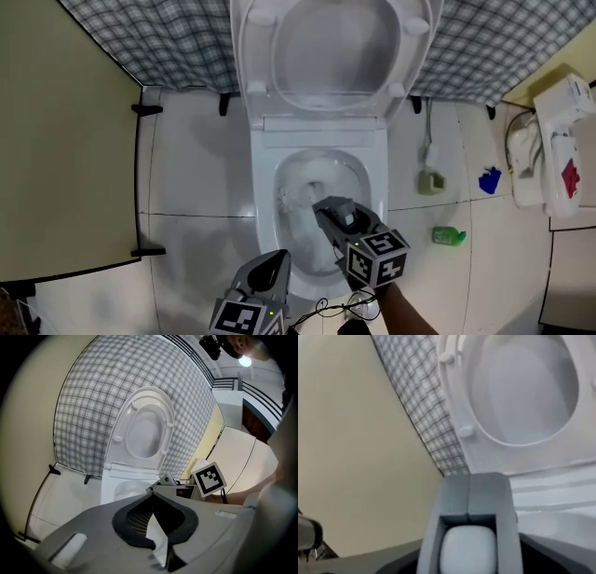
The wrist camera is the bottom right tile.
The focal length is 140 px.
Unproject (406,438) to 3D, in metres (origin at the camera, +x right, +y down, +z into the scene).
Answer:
(-0.295, -0.118, 1.067)

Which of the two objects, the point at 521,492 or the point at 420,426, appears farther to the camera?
the point at 420,426

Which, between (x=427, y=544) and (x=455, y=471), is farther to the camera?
(x=455, y=471)

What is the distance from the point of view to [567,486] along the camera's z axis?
0.203 m

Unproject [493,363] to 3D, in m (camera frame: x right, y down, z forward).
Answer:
(0.103, -0.223, 0.304)

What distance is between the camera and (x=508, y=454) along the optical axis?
0.295m

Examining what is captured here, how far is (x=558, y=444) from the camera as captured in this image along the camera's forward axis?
21.1cm

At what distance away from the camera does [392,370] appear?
3.245 feet

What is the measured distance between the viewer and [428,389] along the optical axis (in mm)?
805

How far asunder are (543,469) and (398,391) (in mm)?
1123

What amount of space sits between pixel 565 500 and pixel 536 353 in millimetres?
310

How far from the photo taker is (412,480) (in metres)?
1.012

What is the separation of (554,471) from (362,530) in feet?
3.067

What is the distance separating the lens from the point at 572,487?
7.59 inches

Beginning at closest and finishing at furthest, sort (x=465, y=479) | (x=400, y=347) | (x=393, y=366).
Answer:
(x=465, y=479), (x=400, y=347), (x=393, y=366)

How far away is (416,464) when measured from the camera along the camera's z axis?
106.2cm

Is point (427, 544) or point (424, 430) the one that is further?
point (424, 430)

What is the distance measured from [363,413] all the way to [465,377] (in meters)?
0.836

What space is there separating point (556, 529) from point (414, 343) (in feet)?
3.305

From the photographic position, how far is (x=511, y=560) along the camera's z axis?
5.1cm

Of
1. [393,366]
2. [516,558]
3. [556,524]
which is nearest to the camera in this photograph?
[516,558]

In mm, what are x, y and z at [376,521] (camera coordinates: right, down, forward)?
(-429, 381, 784)

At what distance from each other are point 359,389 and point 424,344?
1.780ft
